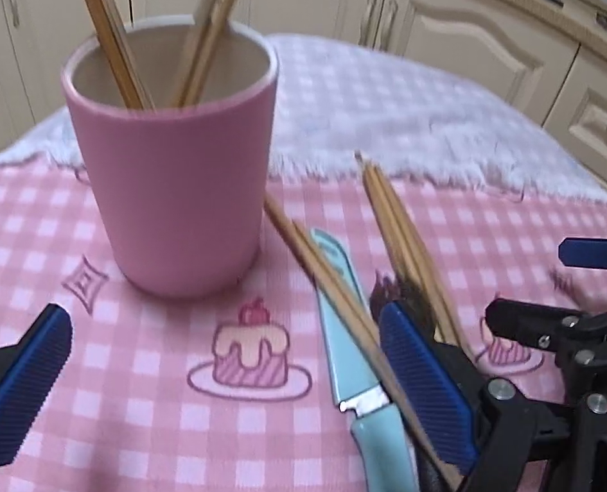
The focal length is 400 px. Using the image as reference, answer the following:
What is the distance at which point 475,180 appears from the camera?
11.03 inches

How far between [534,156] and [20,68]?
1.174m

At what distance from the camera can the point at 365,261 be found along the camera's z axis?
8.83 inches

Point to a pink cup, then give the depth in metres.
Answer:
(175, 179), 0.127 metres

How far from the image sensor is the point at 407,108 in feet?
1.077

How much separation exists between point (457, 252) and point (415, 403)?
0.528 feet

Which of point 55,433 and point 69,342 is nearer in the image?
point 69,342

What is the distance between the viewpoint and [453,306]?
0.215m

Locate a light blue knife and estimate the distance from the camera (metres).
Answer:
(374,416), 0.166 metres

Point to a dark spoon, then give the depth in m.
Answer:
(398, 290), 0.213 m

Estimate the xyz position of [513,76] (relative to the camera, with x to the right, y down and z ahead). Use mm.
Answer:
(439, -313, 662)

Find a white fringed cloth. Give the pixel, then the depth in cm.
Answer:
[401,113], 31.7 cm

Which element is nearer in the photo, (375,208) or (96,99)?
(96,99)

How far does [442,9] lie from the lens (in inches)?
25.46

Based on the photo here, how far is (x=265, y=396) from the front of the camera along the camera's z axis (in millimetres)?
170

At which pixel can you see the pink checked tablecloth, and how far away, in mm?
[105,460], 135 mm

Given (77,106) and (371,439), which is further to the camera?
(371,439)

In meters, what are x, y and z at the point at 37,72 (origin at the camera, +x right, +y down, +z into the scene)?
(-0.751, -0.494, 0.866)

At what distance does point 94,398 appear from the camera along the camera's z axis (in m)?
0.150

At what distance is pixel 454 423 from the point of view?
7.8 centimetres

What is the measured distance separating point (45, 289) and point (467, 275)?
0.791ft

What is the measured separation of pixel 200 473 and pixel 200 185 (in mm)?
118
